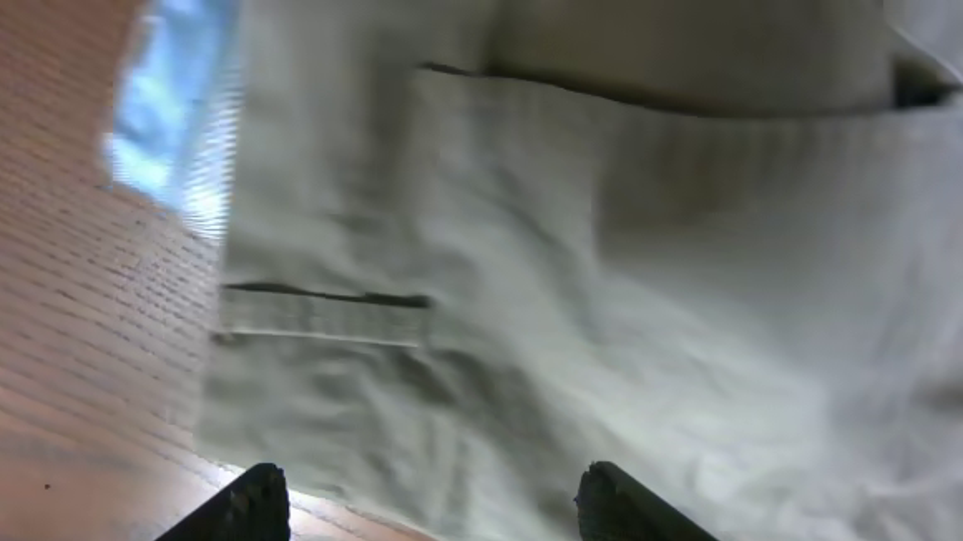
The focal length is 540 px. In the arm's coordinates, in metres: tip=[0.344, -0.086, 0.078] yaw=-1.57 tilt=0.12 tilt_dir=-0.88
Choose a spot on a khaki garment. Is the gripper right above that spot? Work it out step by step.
Khaki garment: pixel (558, 279)
Spot straight below the gripper: (408, 301)
Gap right in the picture ≈ 0.048 m
Gap up in the picture ≈ 0.008 m
Picture right, in the arm's axes = (cos(yaw), sin(yaw)) = (cos(-1.57), sin(-1.57)) = (0.001, -1.000)
Picture up, in the arm's axes = (-sin(yaw), cos(yaw)) = (1.000, 0.001)
Move = gap right × picture right + gap up × picture up = 0.048 × (0.001, -1.000) + 0.008 × (1.000, 0.001) = (0.008, -0.048) m
Goal = tip + move = (0.344, -0.086) + (0.008, -0.048) = (0.352, -0.134) m
Length of the move = √(0.008² + (-0.048)²) = 0.049 m
Lined up (within 0.02 m)? 0.049 ≥ 0.02, so no
